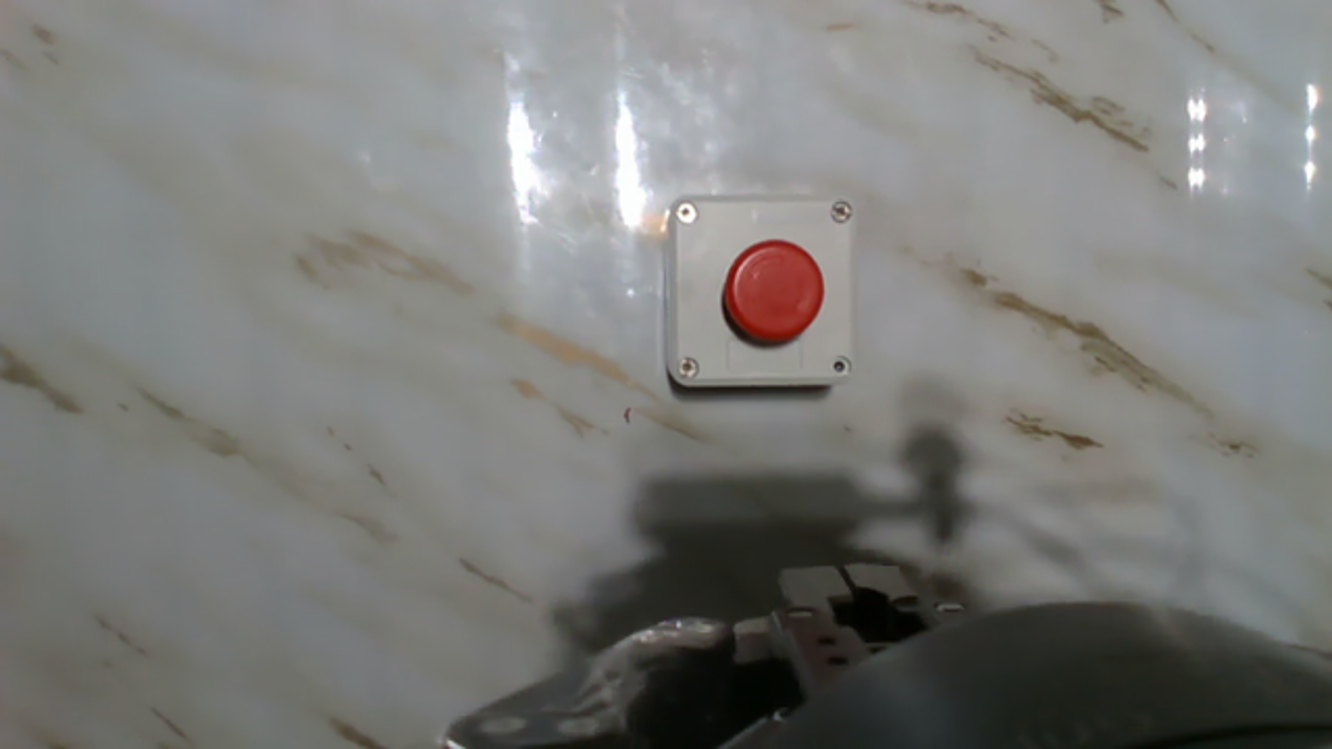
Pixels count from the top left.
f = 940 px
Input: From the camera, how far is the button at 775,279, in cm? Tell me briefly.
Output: The button at 775,279 lies at roughly 33.0 cm from the camera.
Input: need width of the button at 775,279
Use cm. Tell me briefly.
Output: The button at 775,279 measures 3.5 cm across.
